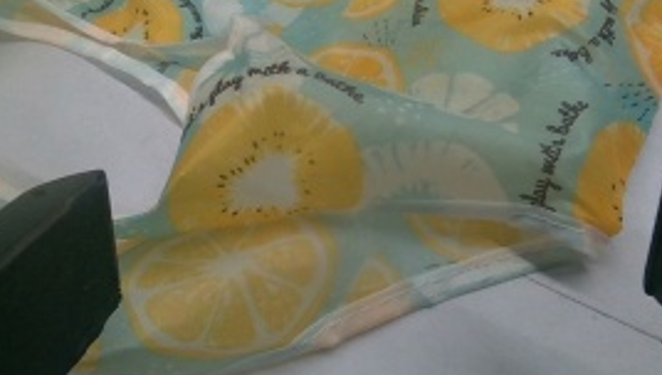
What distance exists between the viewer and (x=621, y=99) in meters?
0.155

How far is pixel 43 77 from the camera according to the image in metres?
0.217

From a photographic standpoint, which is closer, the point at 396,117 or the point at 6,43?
the point at 396,117

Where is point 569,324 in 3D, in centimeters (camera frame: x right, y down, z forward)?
(6.2, 3.5, 14.1)

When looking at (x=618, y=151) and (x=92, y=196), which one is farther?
(x=618, y=151)

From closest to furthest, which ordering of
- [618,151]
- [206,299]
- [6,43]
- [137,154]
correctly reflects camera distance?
[206,299] < [618,151] < [137,154] < [6,43]

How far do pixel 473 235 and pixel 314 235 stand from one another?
0.043 m

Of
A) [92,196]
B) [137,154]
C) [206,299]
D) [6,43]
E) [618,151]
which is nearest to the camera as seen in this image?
[92,196]

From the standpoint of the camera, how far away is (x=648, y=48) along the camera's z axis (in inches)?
6.57

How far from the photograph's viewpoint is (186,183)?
0.125 metres

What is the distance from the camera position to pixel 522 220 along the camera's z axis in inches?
5.57

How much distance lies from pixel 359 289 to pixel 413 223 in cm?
2.3

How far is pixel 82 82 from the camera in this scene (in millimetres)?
212

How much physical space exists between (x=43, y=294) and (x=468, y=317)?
0.353 feet

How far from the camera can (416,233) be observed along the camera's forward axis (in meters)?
0.146

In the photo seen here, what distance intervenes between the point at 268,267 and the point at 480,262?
58 mm

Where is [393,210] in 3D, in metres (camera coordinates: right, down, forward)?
(0.016, 0.006, 0.140)

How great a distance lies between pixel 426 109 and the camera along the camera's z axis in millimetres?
134

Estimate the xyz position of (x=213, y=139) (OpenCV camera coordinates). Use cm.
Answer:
(-2.7, -1.1, 12.5)

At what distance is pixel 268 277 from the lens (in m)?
0.132

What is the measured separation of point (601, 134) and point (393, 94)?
60 mm

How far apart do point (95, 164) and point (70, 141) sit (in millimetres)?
17

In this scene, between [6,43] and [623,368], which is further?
[6,43]
